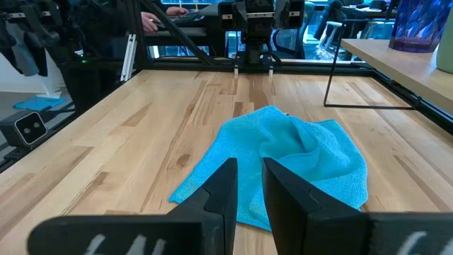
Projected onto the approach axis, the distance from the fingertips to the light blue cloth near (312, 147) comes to 186 mm.
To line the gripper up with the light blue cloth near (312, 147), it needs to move 100 mm to the right.
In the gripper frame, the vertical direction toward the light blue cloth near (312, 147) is down.
